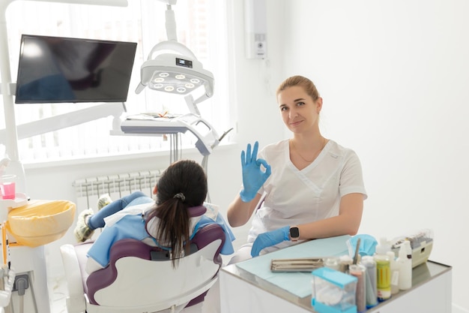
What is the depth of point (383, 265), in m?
1.03
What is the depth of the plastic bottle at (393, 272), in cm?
106.7
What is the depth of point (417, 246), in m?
1.22
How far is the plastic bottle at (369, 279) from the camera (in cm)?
101.5
